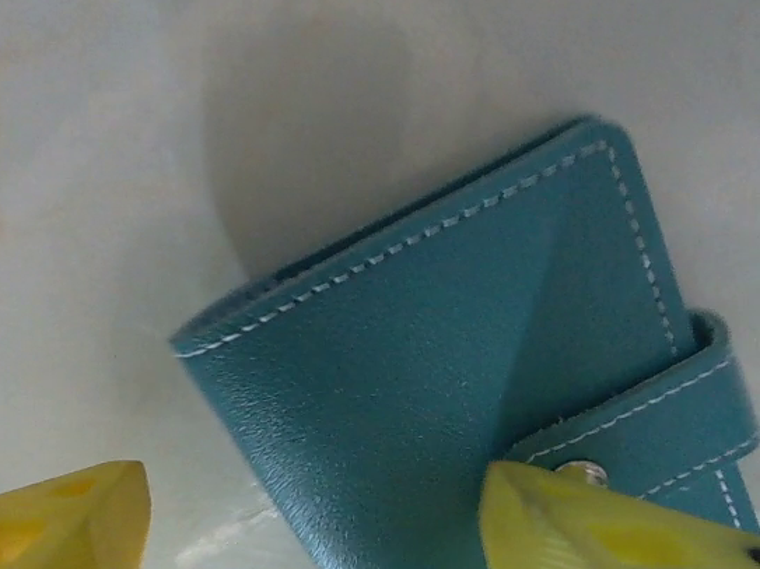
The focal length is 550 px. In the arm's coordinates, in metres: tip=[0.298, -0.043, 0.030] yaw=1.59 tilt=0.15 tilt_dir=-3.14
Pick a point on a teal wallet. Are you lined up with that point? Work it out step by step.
Teal wallet: pixel (452, 421)
Where the gripper would land: (317, 486)
Offset right in the picture ≈ 0.023 m
Offset up in the picture ≈ 0.013 m
Picture right, in the arm's axes = (cos(yaw), sin(yaw)) = (cos(1.59), sin(1.59)) = (-0.019, 1.000)
Picture up, in the arm's axes = (-sin(yaw), cos(yaw)) = (-1.000, -0.019)
Move = offset right · picture right + offset up · picture up = 0.023 · (-0.019, 1.000) + 0.013 · (-1.000, -0.019) = (-0.013, 0.023) m
New position = tip + move = (0.298, -0.043) + (-0.013, 0.023) = (0.285, -0.020) m
Distance to move = √((-0.013)² + 0.023²) = 0.026 m
Lined up (within 0.02 m)? 0.026 ≥ 0.02, so no
